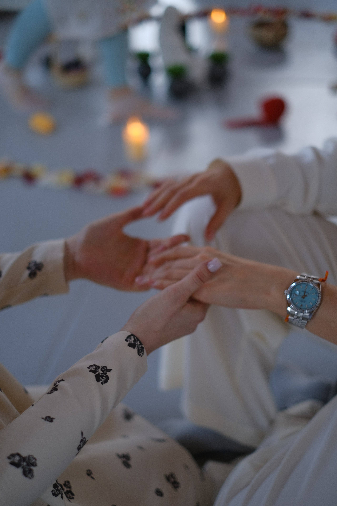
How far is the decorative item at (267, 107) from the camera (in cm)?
258.1
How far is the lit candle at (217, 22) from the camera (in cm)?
405.3
